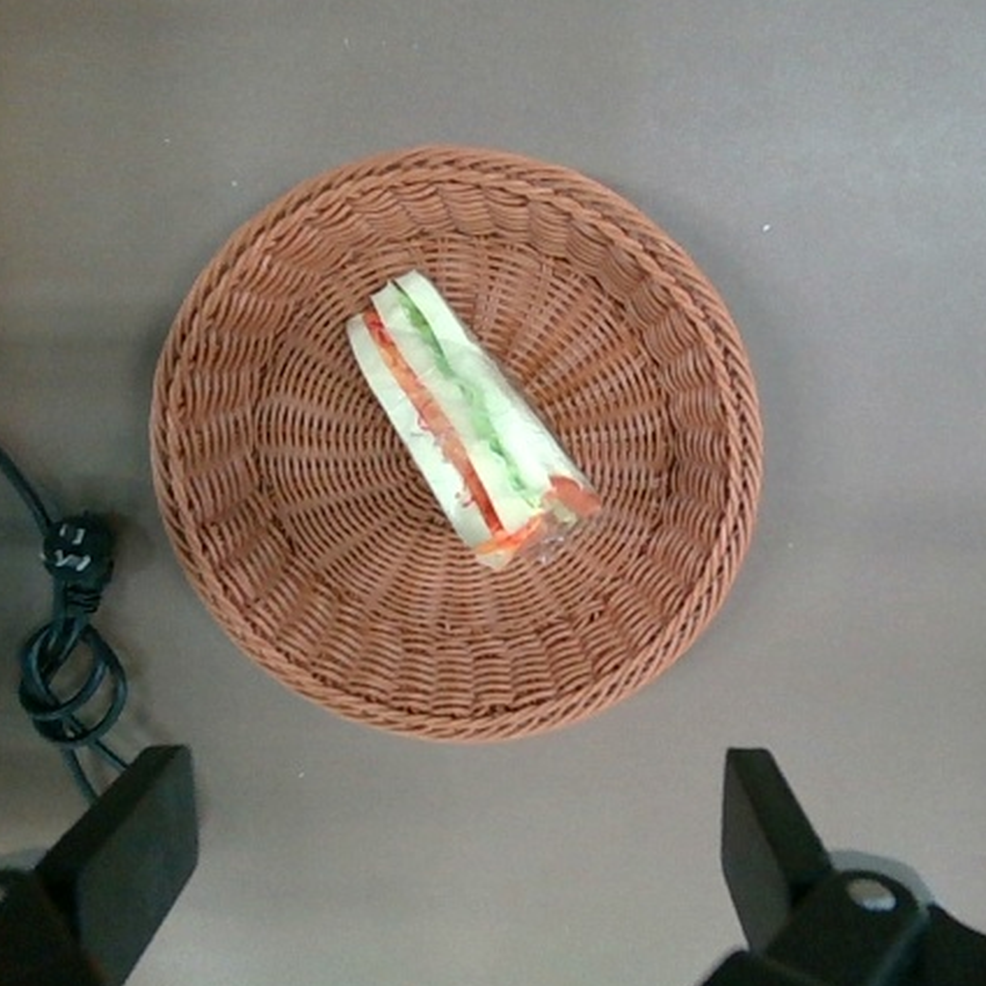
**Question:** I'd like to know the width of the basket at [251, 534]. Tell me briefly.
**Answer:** It's about 29.5 cm across.

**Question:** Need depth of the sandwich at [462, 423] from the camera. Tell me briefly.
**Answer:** The sandwich at [462, 423] sits about 37.8 cm away.

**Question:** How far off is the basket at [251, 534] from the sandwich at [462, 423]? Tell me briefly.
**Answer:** Somewhere around 16.4 cm.

